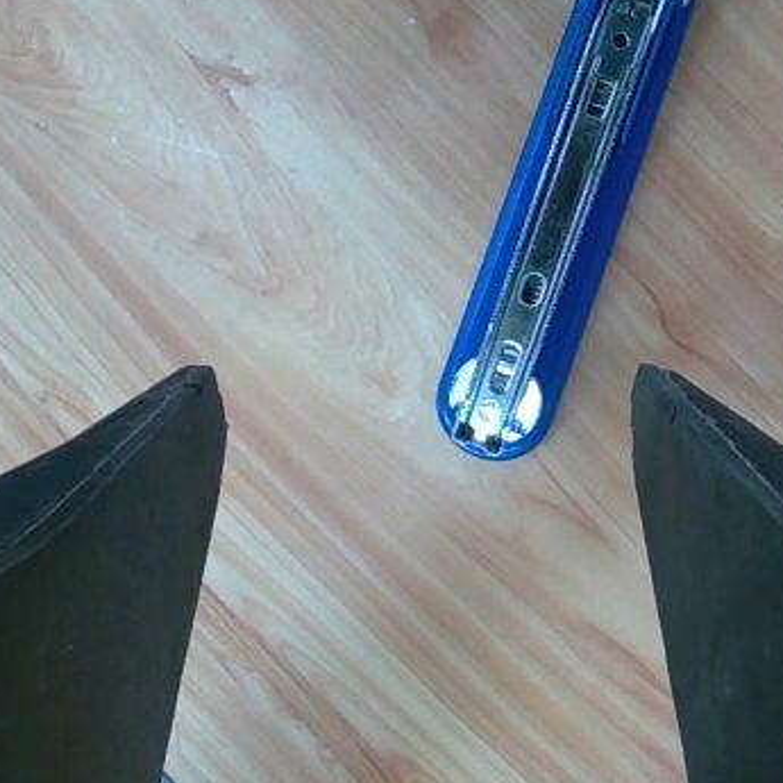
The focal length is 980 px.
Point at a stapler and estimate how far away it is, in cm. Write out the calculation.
Location: (563, 223)
Edges: (553, 70), (660, 108)
Size in pixels = √((660 - 553)² + (108 - 70)²) = 114 px
Actual size ≈ 3.1 cm
Distance = focal length · actual size / size in pixels = 980 · 3.1 / 114 = 26.6 cm
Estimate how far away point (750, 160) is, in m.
0.281
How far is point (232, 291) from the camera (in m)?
0.322
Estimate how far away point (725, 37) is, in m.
0.277
